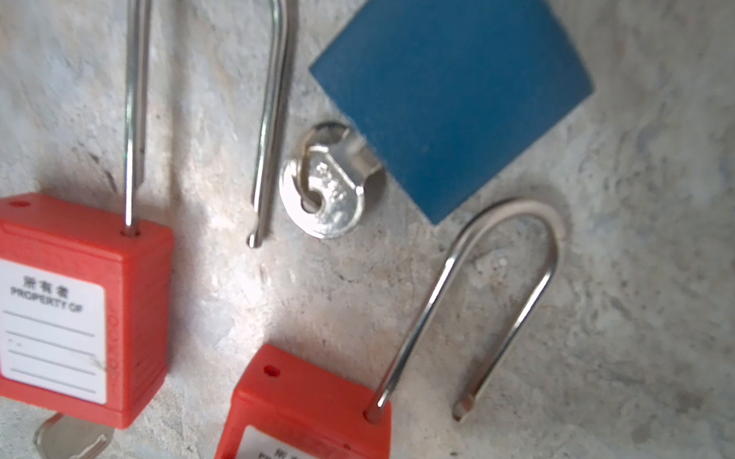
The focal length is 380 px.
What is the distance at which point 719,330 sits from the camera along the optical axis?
0.096 m

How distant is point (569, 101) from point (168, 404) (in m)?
0.123

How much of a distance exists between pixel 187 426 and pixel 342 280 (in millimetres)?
69

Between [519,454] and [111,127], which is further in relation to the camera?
[519,454]

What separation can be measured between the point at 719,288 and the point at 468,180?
0.066m

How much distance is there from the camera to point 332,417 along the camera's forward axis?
8.6 cm

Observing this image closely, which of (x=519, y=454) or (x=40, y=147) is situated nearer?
(x=40, y=147)

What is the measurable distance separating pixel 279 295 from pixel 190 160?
0.124 feet

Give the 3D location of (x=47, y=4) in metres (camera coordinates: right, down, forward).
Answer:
(-0.068, -0.045, 0.079)

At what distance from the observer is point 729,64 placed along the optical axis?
8.1 centimetres

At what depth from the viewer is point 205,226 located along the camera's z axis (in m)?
0.091

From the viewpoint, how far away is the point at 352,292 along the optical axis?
9.5 centimetres

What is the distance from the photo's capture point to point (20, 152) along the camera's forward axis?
3.42 inches

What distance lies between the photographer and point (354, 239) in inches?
3.60

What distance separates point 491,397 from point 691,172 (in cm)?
6.4

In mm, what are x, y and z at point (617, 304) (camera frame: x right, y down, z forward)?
(58, 17, 94)

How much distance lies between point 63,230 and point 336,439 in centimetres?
7.4

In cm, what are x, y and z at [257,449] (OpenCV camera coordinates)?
(-2.6, 4.9, 8.3)

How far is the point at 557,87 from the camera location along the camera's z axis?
0.070m

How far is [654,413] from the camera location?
0.102 meters

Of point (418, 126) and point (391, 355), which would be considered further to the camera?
point (391, 355)
